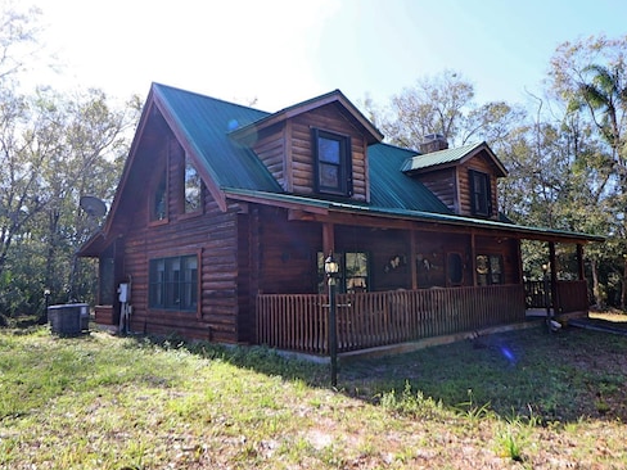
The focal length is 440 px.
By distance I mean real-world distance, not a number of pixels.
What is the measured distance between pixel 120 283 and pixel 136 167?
3.76 meters

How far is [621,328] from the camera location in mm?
12713

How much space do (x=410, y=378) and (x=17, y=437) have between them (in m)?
5.10

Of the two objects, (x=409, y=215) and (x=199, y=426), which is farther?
(x=409, y=215)

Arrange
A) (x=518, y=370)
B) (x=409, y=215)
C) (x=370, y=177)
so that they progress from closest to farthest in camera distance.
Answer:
(x=518, y=370) → (x=409, y=215) → (x=370, y=177)

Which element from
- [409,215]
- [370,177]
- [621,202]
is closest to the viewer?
[409,215]

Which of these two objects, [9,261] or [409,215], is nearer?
[409,215]

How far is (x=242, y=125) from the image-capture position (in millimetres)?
12645

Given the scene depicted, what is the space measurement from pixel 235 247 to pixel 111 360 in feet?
10.9

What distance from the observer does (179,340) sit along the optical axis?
11153 millimetres

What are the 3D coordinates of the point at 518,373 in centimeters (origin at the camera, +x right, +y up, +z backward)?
(335, -226, -715)

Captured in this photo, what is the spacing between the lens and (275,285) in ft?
32.2

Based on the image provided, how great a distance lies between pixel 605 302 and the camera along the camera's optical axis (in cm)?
2119

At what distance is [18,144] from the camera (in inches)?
899

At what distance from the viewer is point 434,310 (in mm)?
9728

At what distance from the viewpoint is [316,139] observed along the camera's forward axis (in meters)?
11.0

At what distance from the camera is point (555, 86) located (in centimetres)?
2363

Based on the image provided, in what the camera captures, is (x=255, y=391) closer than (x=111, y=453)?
No

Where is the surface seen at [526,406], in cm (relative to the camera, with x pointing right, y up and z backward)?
(260, -209, -533)

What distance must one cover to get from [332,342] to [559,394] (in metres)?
3.17

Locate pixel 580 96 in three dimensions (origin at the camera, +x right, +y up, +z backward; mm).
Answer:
(13660, 7075, -22489)

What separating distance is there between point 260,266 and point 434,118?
79.8 ft

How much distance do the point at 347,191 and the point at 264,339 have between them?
4421mm
